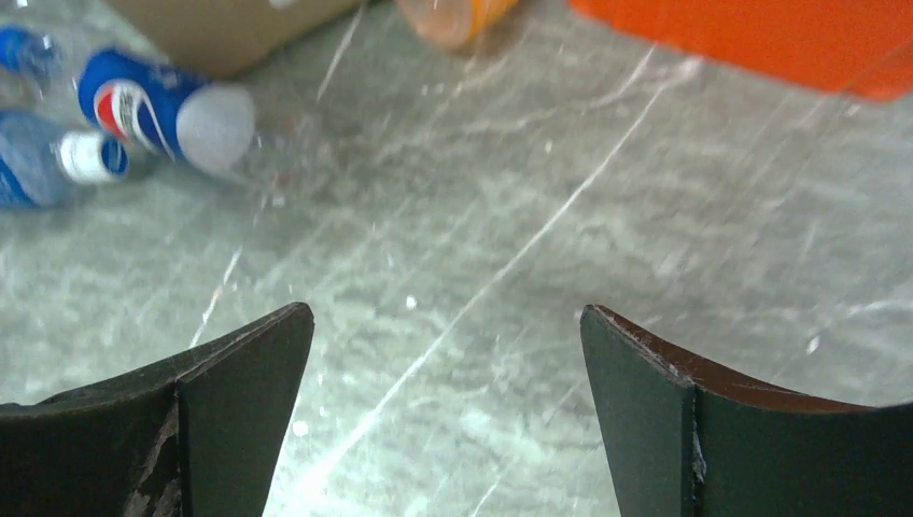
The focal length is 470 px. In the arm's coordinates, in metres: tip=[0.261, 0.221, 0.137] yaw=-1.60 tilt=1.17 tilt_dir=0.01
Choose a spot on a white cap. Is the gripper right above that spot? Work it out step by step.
White cap: at (89, 151)
Going straight down, the gripper lands at: (479, 352)
Error right in the picture ≈ -0.237 m
Error up in the picture ≈ 0.120 m
Picture right, in the arm's axes = (cos(yaw), sin(yaw)) = (cos(-1.60), sin(-1.60)) = (-0.029, -1.000)
Picture up, in the arm's axes = (-sin(yaw), cos(yaw)) = (1.000, -0.029)
Move = error right * picture right + error up * picture up = -0.237 * (-0.029, -1.000) + 0.120 * (1.000, -0.029) = (0.127, 0.234) m
Goal = tip + move = (0.261, 0.221) + (0.127, 0.234) = (0.388, 0.455) m
Distance to move = sqrt(0.127^2 + 0.234^2) = 0.266 m
Lined up (within 0.02 m)? 0.266 >= 0.02, so no
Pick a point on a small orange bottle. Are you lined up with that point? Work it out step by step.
Small orange bottle: at (448, 22)
Going straight down, the gripper lands at: (479, 352)
Error right in the picture ≈ -0.013 m
Error up in the picture ≈ 0.192 m
Picture right, in the arm's axes = (cos(yaw), sin(yaw)) = (cos(-1.60), sin(-1.60)) = (-0.029, -1.000)
Picture up, in the arm's axes = (-sin(yaw), cos(yaw)) = (1.000, -0.029)
Move = error right * picture right + error up * picture up = -0.013 * (-0.029, -1.000) + 0.192 * (1.000, -0.029) = (0.192, 0.007) m
Goal = tip + move = (0.261, 0.221) + (0.192, 0.007) = (0.453, 0.228) m
Distance to move = sqrt(0.192^2 + 0.007^2) = 0.192 m
Lined up (within 0.02 m)? 0.192 >= 0.02, so no
